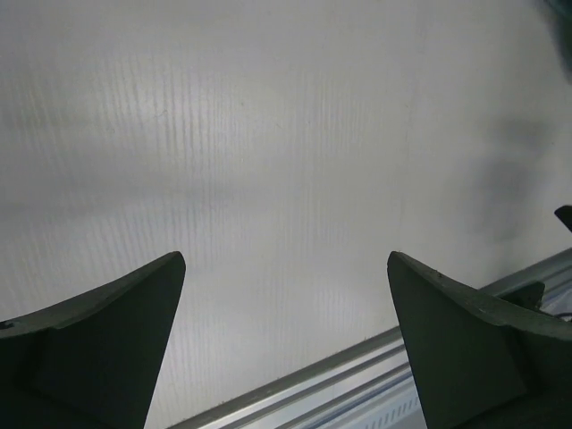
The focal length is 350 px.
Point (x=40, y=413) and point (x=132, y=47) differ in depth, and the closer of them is point (x=40, y=413).
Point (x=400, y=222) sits 0.336 meters from the camera.
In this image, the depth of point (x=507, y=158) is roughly 0.385 meters.
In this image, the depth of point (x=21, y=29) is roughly 0.152 meters.
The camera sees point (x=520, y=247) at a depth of 0.455 meters.
